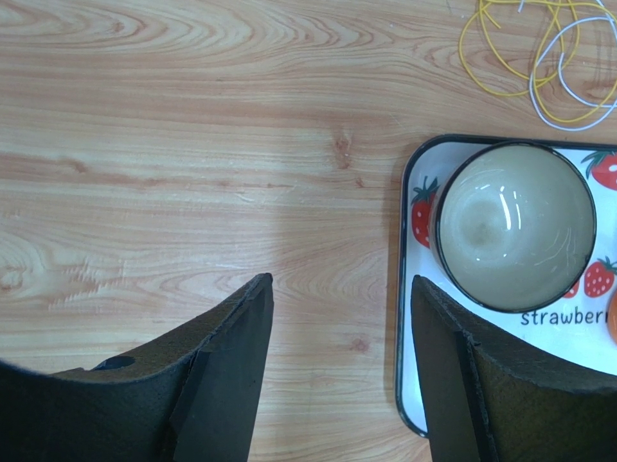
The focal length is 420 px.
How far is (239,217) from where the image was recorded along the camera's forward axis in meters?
0.353

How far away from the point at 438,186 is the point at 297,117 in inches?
5.30

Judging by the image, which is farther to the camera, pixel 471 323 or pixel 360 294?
pixel 360 294

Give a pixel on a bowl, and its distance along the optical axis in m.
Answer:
(513,226), 0.350 m

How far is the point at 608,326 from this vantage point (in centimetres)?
37.5

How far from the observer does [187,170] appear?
1.145 ft

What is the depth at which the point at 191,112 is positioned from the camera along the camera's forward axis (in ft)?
1.141

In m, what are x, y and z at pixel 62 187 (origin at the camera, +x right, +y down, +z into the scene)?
(-0.193, -0.034, 0.343)

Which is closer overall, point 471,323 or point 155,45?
point 471,323

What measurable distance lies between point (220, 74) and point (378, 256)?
0.658 feet

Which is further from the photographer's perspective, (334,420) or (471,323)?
(334,420)

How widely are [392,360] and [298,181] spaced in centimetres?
17.9

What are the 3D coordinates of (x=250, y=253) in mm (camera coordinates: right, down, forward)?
(-47, 19, 355)

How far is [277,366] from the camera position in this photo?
14.13 inches

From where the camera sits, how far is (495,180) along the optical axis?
1.093 ft

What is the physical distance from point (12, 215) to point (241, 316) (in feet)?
1.049

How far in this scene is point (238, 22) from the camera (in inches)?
13.70

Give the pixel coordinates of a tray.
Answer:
(407, 317)

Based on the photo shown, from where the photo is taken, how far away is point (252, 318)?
0.116m
